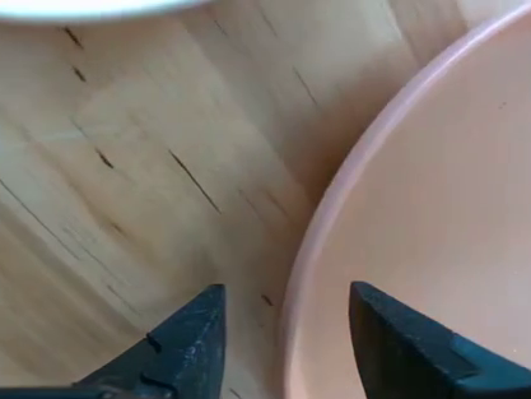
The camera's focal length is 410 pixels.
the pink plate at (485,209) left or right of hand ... right
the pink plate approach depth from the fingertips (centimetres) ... 2.9
